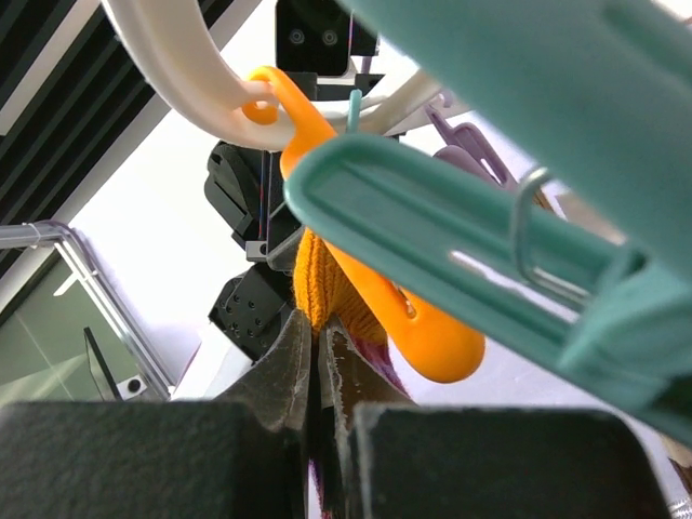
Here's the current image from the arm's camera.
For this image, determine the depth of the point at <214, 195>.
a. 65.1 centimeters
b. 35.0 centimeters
b
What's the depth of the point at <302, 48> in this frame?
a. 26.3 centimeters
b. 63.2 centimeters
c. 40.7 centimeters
a
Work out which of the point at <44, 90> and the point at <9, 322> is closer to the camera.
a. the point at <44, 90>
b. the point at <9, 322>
a
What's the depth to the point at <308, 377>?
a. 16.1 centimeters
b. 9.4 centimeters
b
